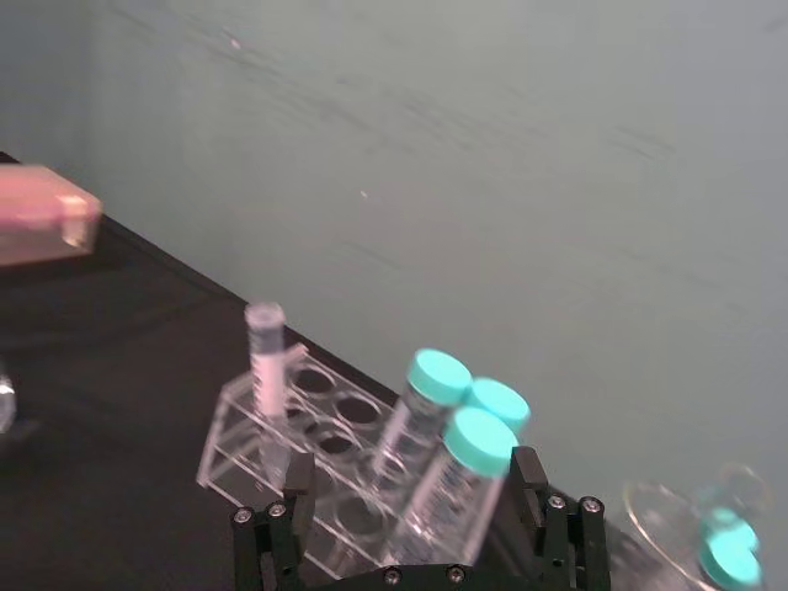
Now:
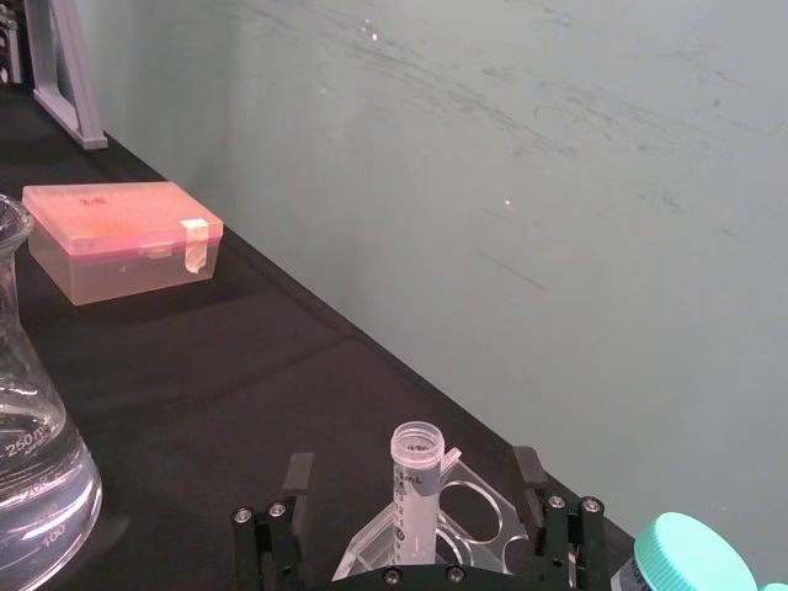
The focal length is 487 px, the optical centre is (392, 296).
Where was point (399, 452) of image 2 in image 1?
[250, 319]
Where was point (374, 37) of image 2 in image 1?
[234, 44]
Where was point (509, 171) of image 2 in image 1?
[362, 166]
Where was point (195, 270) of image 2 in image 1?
[73, 243]
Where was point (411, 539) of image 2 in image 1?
[267, 389]
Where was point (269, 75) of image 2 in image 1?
[131, 74]
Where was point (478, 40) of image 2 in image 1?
[329, 52]
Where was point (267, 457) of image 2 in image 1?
[155, 381]
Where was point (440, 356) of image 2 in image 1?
[313, 335]
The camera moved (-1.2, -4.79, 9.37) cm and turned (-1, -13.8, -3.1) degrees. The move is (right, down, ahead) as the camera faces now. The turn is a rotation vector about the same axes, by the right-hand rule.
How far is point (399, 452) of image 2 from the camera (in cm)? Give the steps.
Match in image 1: (250, 319)
Lens distortion: small
With the camera's turn undone = (250, 319) rotated by (1, 13.8, 3.1) degrees = (370, 305)
Shift in y = 305 - 452 = -147 px
Pixels from centre = 305 - 296 = 9 px
Depth = (focal length · move down - pixels from centre · move ahead) / shift = (487 · (-4.79) - 9 · 9.37) / (-147) = (-2332.73 - 84.33) / (-147) = -2417.06 / (-147) = 16.4 cm
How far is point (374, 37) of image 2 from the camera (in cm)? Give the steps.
Match in image 1: (234, 44)
Lens distortion: small
With the camera's turn undone = (234, 44) rotated by (1, 13.8, 3.1) degrees = (369, 40)
Shift in x = 369 - 374 = -5 px, too small to triangulate
Estimated depth ≈ 73.8 cm
